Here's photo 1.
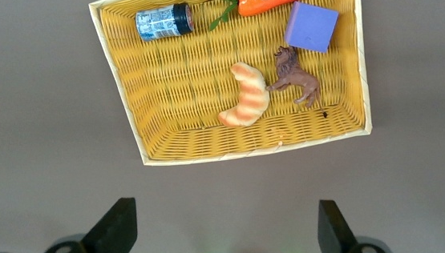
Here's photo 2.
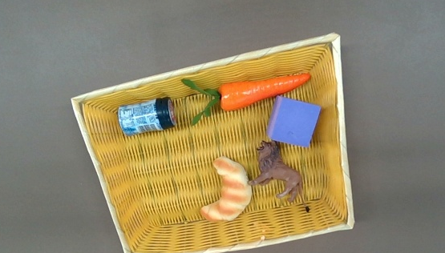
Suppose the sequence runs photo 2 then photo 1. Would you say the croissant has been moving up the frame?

yes

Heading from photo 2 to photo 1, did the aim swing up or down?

down

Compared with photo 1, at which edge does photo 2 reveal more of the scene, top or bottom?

top

